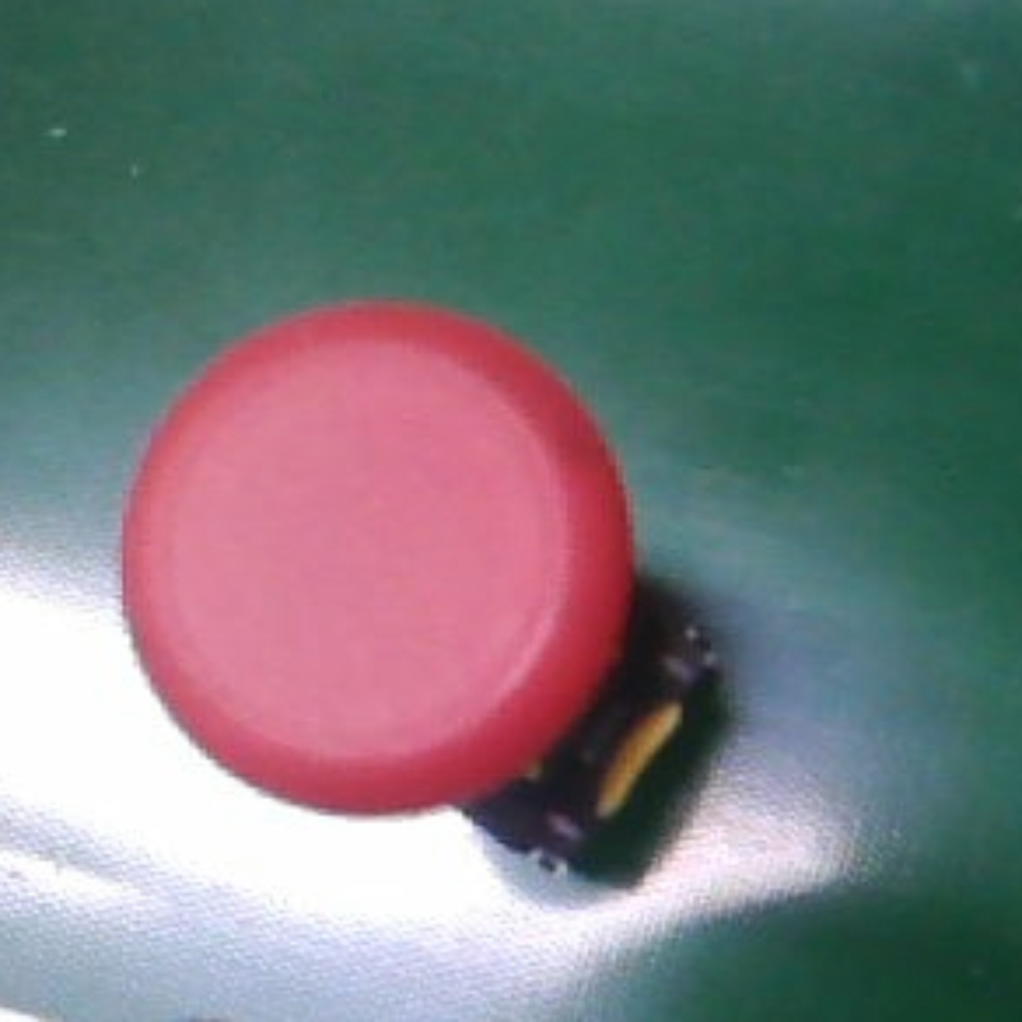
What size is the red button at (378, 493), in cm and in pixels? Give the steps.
Real size: about 3.6 cm
Endpoints: (378, 302), (378, 810)
Size in pixels = 810 - 302 = 508 px
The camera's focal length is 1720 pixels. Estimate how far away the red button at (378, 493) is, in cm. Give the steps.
Depth = focal length * real size / size in pixels = 1720 * 3.6 / 508 = 12.2 cm
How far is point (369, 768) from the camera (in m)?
0.118
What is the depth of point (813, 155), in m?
0.206
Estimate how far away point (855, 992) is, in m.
0.192
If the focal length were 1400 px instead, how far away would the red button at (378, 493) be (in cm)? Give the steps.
Depth = focal length * real size / size in pixels = 1400 * 3.6 / 508 = 9.9 cm
